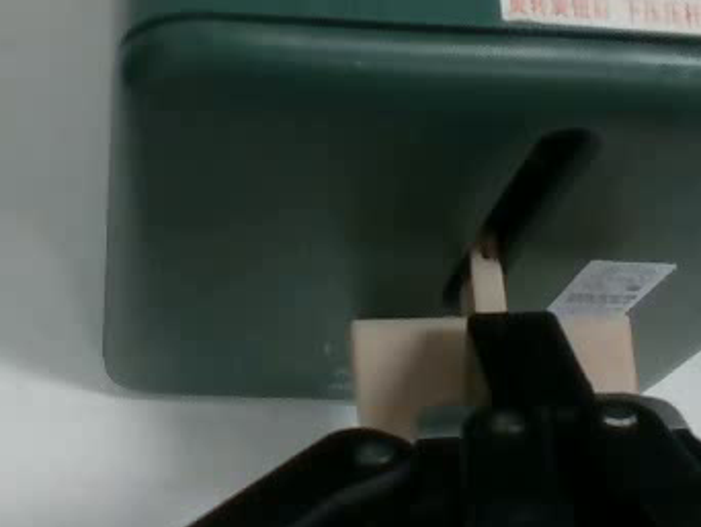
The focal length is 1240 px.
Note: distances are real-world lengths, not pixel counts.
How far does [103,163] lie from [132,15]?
16.8 cm

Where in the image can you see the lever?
(402, 368)

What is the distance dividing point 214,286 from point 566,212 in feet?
0.229

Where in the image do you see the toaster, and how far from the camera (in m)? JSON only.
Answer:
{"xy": [478, 122], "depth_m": 0.180}

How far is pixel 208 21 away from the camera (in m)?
0.168

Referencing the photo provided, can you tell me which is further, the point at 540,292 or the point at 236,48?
the point at 540,292

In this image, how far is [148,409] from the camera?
0.312m

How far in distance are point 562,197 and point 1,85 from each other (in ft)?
0.621

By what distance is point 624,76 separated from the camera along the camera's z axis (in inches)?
6.93

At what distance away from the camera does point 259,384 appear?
11.85 inches

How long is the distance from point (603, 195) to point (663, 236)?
23 mm

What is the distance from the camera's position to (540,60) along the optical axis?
0.174 m

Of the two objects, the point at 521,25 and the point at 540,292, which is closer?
the point at 521,25

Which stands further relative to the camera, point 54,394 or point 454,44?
point 54,394

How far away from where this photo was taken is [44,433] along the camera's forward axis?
11.99 inches

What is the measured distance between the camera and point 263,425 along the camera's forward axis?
1.035ft

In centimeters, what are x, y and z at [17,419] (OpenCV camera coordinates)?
(-8.2, 3.8, 30.5)

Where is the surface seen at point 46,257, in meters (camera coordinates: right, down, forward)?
(-0.079, -0.002, 0.321)

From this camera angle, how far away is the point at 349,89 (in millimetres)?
172
